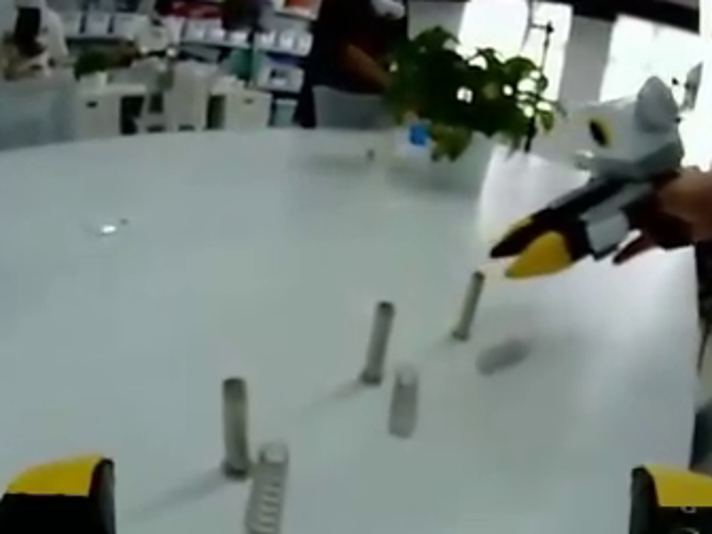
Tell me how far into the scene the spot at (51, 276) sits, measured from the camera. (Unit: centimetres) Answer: 34.6 cm
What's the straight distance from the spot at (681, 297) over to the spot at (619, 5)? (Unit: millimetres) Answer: 4952 mm
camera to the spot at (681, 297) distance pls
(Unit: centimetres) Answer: 52.1 cm
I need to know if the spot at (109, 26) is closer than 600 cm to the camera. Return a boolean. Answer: true
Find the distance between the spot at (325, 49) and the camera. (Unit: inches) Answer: 53.3 in
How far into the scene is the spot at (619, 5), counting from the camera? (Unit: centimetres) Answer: 369.3 cm
